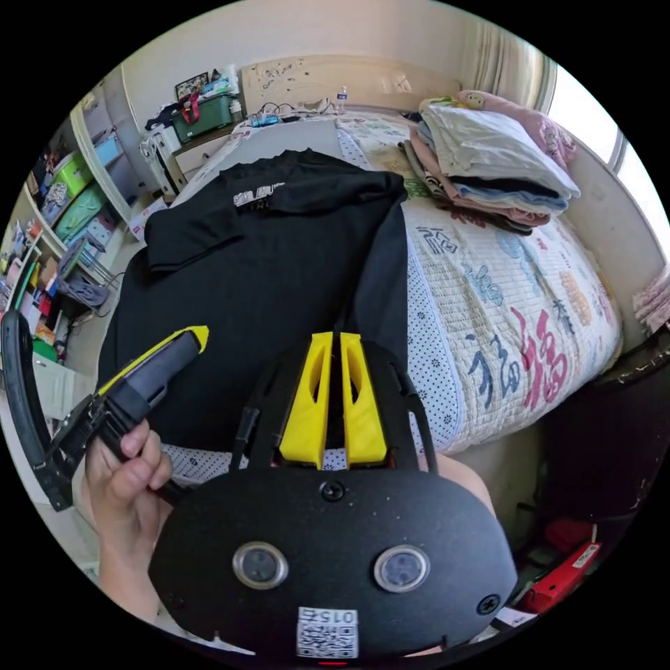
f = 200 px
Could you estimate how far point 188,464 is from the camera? 17.0 centimeters.
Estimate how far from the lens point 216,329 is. 21.6 centimeters.
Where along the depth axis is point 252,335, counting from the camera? 21.2 centimeters.
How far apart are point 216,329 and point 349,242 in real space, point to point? 21.3 centimeters.
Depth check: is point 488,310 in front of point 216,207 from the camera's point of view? Yes.
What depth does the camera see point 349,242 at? 26.1 centimeters.
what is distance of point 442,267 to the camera 27.0 centimeters.
